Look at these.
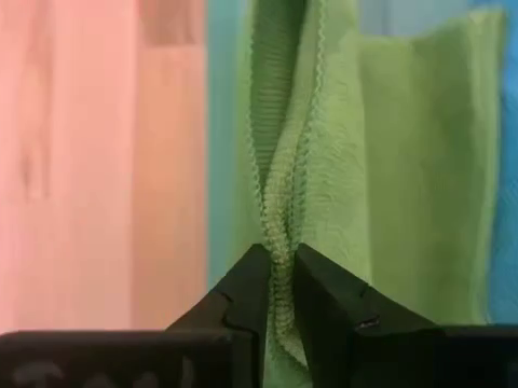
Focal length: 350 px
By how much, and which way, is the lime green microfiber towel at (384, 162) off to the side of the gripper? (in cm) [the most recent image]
Right by 4.7 centimetres
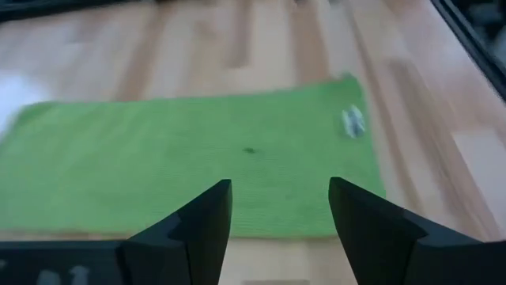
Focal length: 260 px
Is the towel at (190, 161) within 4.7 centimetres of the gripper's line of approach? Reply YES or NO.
NO
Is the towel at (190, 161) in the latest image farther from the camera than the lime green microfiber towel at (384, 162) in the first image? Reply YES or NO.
YES
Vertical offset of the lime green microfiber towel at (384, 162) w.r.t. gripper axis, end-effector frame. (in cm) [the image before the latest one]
Up by 1.8 centimetres
